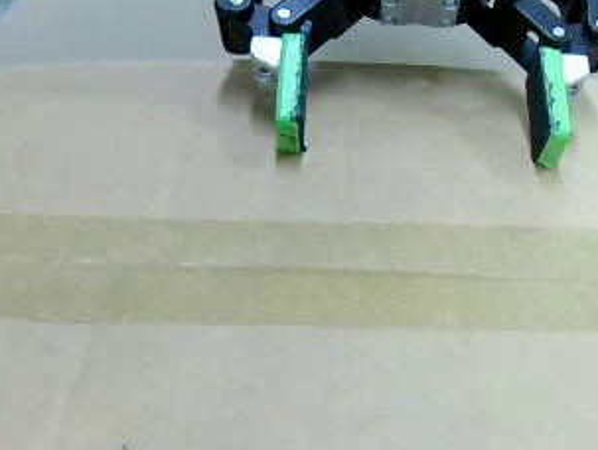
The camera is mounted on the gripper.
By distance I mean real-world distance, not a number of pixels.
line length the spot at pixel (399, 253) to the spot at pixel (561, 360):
2.2 inches
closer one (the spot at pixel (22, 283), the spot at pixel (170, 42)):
the spot at pixel (22, 283)
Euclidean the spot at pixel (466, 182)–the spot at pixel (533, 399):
3.5 inches
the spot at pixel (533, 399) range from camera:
6.5 inches
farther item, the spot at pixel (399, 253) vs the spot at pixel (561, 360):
the spot at pixel (399, 253)
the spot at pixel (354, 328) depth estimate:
7.2 inches
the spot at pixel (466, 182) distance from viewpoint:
9.1 inches
